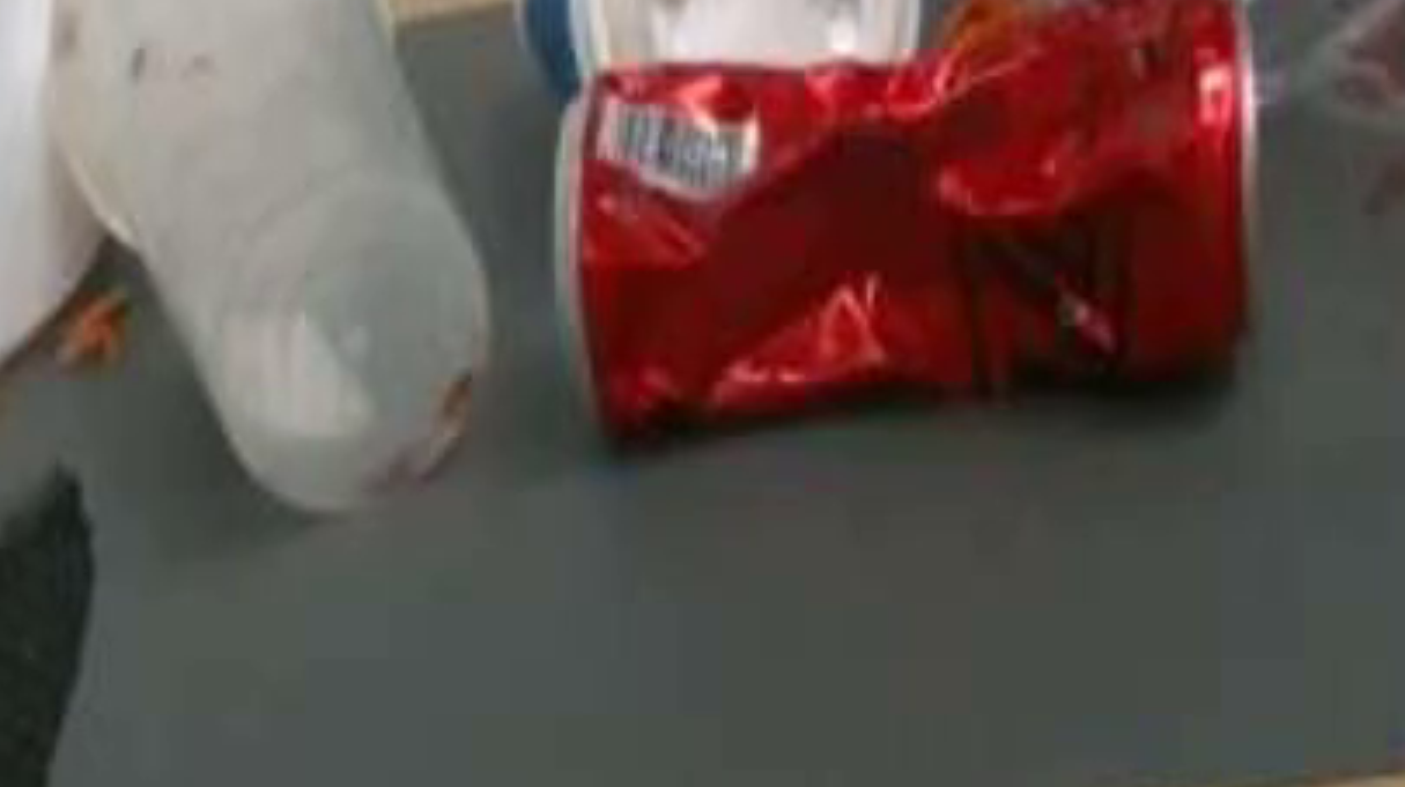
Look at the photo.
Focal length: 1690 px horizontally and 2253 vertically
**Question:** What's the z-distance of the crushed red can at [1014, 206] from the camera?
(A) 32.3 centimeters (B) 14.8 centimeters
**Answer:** A

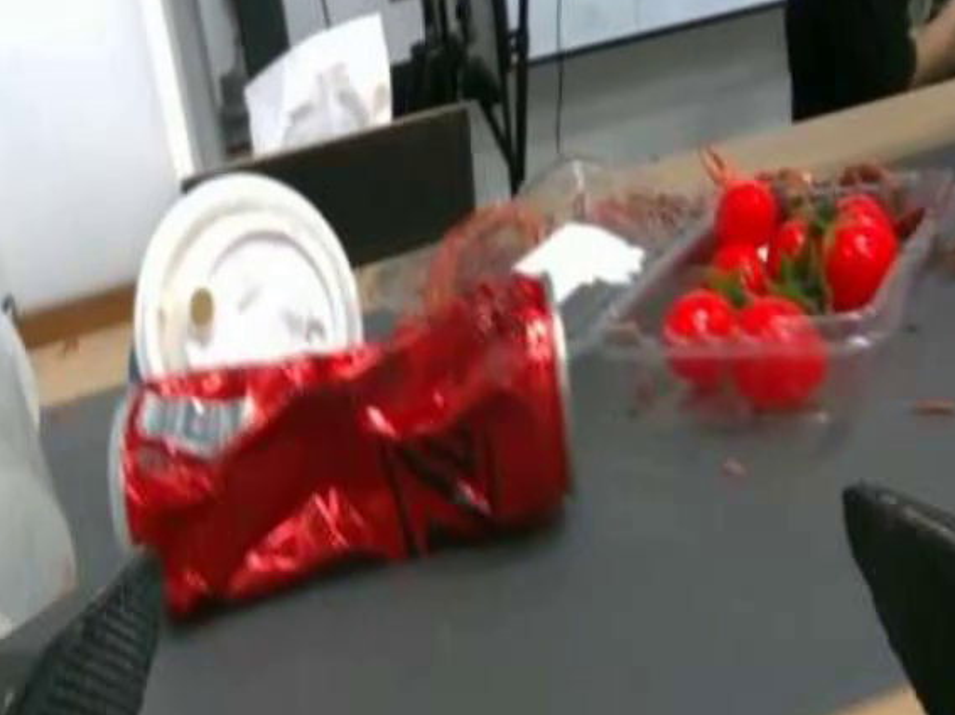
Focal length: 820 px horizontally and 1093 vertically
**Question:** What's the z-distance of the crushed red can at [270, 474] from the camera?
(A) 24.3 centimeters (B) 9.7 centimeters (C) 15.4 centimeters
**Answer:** A

